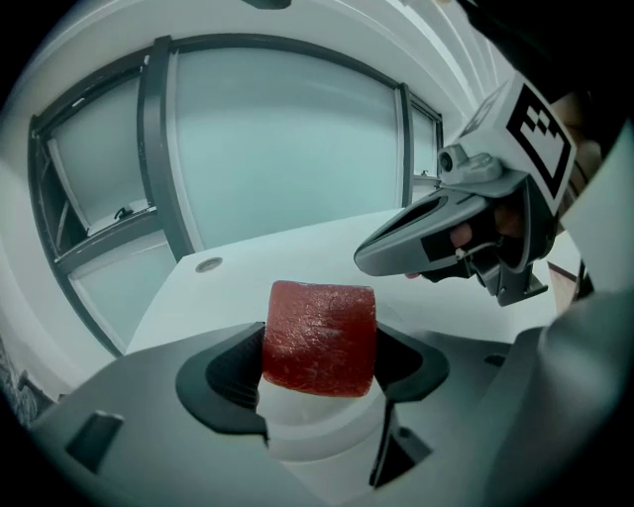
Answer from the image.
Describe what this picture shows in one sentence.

A wide-angle view shows a gripper holding a reddish block-shaped object near a white table, with another hand-held gripper to the right and large frosted windows behind.

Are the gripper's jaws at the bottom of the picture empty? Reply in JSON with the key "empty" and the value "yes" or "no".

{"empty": "no"}

Please tell me the depth of the round grommet at (208,264) as seen from the camera. (in cm)

30.0cm

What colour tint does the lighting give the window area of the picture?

The window area has a cool, bluish-green tint.

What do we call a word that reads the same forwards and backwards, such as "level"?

It is called a palindrome.

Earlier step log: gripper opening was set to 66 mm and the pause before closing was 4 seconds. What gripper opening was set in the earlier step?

66 mm

